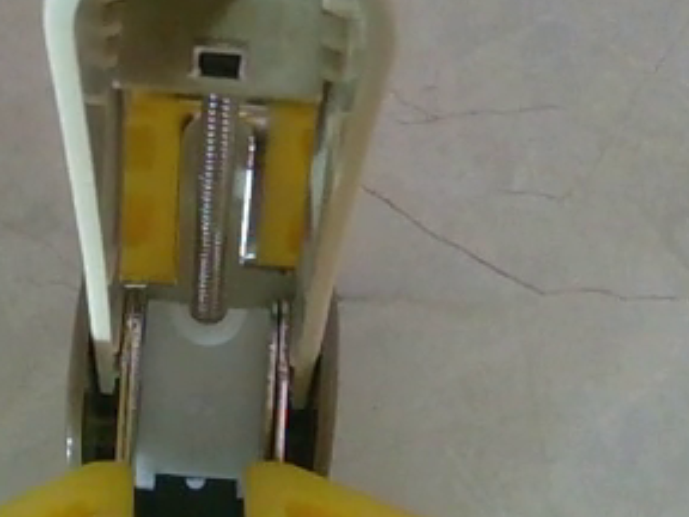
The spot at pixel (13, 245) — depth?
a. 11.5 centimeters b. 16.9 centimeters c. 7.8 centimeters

a

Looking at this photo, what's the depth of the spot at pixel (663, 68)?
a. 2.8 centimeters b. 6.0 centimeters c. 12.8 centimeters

c

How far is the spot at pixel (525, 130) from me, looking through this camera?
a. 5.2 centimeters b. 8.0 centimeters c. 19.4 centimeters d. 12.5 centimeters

d

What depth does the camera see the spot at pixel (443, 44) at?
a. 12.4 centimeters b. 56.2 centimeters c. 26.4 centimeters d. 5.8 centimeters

a

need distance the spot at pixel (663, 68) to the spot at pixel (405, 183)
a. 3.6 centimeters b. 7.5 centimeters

a

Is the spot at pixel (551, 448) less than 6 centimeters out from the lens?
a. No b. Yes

a

